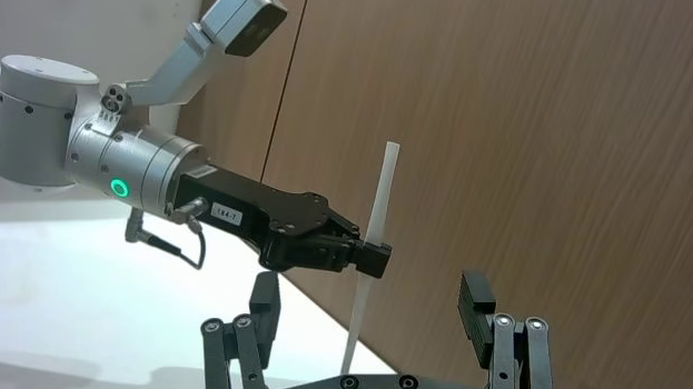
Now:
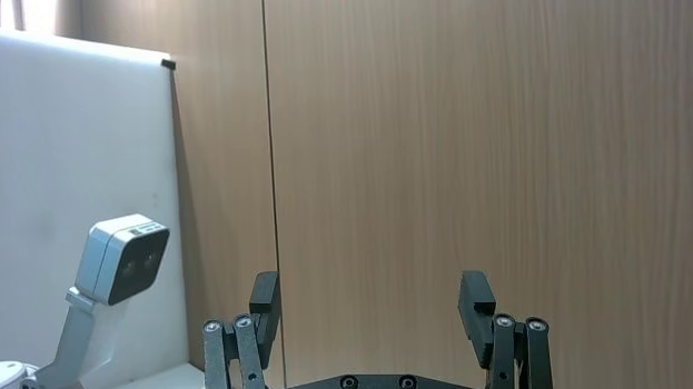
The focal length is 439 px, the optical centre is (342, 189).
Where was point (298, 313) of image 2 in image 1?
[286, 150]
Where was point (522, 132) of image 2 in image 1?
[555, 25]
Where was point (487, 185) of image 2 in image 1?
[504, 67]
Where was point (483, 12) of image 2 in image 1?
out of view
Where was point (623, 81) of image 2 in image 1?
out of view
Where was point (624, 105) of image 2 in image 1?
[659, 20]
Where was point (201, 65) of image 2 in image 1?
out of view
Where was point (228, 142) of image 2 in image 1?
out of view
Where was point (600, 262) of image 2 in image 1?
[574, 157]
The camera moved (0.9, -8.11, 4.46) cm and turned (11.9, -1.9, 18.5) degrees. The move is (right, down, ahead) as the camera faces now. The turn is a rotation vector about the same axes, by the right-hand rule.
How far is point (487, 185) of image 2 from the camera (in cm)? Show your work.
In image 1: (504, 67)
Lens distortion: small
With the camera's turn undone = (504, 67) rotated by (-11.9, 1.9, -18.5) degrees = (481, 114)
Shift in y = 114 − 185 = -71 px
Pixels from centre = 114 − 189 = -75 px
Depth = (focal length × move down − pixels from centre × move ahead) / shift = (439 × (-8.11) − (-75) × 4.46) / (-71) = (-3560.29 − (-334.5)) / (-71) = -3225.79 / (-71) = 45.4 cm
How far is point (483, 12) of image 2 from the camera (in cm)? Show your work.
In image 1: out of view, so can't triangulate
Estimated depth ≈ 43.7 cm
